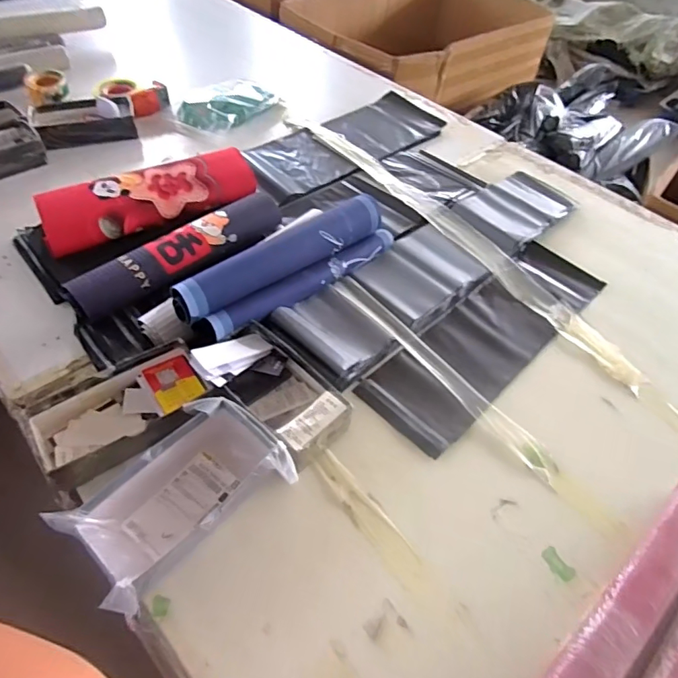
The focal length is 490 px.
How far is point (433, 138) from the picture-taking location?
4.042 ft

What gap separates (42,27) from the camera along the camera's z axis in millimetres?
1337

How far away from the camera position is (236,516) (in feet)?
1.915

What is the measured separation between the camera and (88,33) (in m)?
1.462

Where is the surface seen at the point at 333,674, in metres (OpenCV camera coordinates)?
(-0.006, 0.349, 0.511)

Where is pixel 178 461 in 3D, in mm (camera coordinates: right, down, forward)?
(-205, 156, 628)

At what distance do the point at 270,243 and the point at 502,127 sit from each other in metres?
1.425

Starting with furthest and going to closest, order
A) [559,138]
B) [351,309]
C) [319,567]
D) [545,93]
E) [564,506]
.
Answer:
[545,93]
[559,138]
[351,309]
[564,506]
[319,567]

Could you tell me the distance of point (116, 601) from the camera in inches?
19.42

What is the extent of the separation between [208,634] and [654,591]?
0.487 m

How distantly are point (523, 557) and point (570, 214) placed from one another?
2.589 feet

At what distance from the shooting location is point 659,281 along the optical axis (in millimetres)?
1001

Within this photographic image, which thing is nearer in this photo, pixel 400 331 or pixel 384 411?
pixel 384 411

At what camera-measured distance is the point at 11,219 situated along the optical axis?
35.25 inches

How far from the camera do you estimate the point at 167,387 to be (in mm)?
683

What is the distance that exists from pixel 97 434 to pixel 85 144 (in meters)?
0.744

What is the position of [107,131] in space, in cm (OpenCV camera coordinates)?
(-52.5, -47.0, 111.3)

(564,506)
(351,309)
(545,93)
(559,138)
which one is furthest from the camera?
(545,93)

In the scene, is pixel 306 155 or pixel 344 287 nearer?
pixel 344 287

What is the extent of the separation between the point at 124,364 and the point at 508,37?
5.785 feet

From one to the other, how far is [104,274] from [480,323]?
2.016 ft

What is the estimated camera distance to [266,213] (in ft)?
2.979

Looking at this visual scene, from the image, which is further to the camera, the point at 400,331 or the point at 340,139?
the point at 340,139
